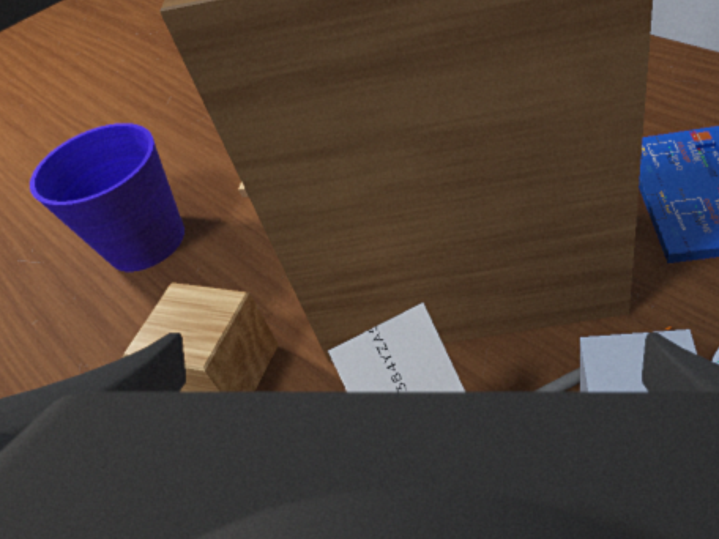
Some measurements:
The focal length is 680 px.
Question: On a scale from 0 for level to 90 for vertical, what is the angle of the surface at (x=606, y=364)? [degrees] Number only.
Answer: 0

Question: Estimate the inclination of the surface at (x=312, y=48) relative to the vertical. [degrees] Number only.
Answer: 0

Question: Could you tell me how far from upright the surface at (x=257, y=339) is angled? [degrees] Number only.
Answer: 0

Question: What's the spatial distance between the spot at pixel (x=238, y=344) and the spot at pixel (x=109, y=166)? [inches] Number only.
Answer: 8

